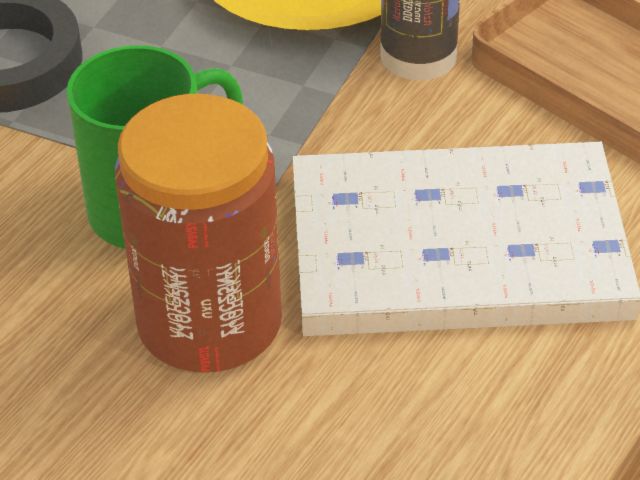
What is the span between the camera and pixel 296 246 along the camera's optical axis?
105.0 cm

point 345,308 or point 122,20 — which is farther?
point 122,20

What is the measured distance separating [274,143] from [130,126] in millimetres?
222

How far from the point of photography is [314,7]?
121.3 cm

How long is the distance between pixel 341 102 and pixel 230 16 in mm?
126

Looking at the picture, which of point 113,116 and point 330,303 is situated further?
point 113,116

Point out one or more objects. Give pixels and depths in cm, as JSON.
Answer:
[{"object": "book", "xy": [460, 239], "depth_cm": 102.5}]

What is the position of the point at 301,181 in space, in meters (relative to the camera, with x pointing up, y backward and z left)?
(0.038, -1.064, 0.012)

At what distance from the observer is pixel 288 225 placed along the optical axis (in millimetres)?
1063

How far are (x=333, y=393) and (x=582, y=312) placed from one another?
16.1cm

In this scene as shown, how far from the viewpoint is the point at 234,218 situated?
2.911 feet

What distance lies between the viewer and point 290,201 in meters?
1.079

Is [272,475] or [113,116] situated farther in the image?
[113,116]

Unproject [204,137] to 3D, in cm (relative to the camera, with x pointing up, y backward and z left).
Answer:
(5.6, -89.9, 6.3)

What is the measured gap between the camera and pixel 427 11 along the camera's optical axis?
1118 millimetres

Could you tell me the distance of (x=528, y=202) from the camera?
3.435 feet

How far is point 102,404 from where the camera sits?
0.962 metres

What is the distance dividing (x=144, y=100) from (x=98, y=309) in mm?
141
